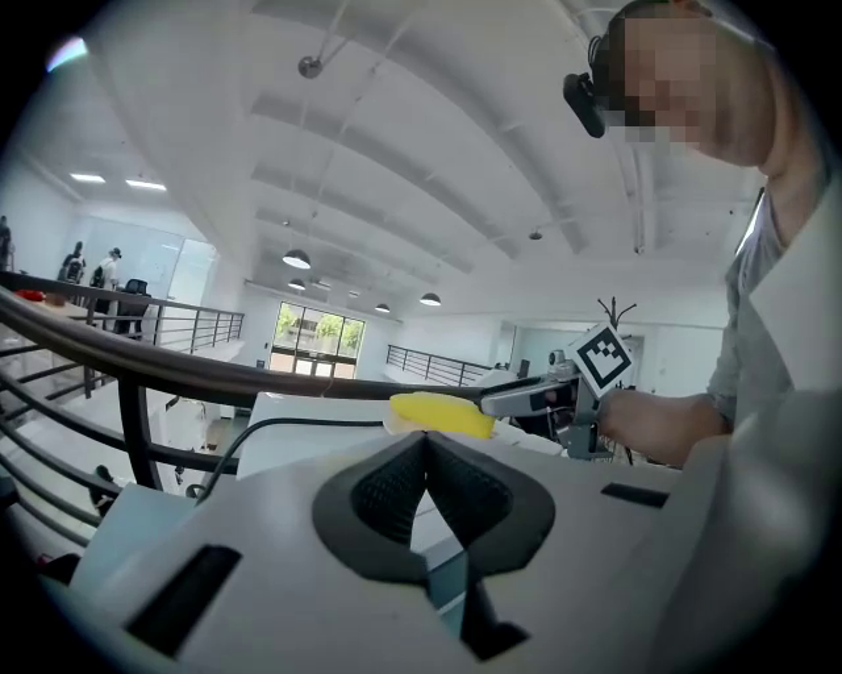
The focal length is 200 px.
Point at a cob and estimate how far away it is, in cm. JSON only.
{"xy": [442, 416], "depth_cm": 27.4}
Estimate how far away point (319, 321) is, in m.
6.29
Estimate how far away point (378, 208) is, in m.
3.68
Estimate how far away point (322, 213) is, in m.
3.67
